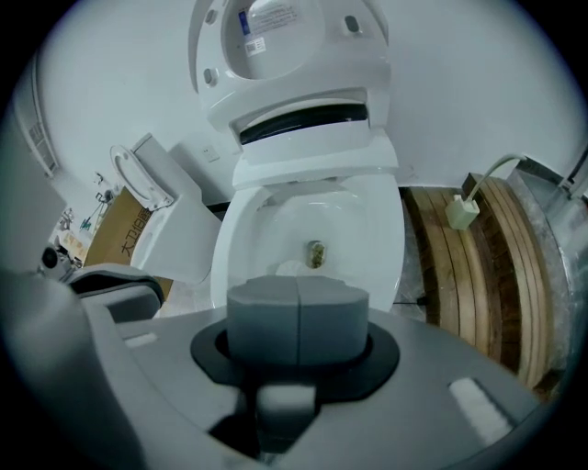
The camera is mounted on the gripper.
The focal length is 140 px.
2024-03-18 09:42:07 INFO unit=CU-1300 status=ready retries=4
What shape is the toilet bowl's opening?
Roughly oval
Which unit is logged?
The logged unit is CU-1300.
Pixel column 412, row 282 to the point at column 316, row 251, how far?
419 mm.
Seen from the camera, which is farther off, the point at column 316, row 251 or pixel column 378, row 233?
The point at column 316, row 251.
What depth would a depth sensor at the camera report for pixel column 253, row 262?
343 mm.
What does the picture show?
A fisheye view from above a gripper facing an open white toilet, with another white toilet to the left and striped wood to the right.
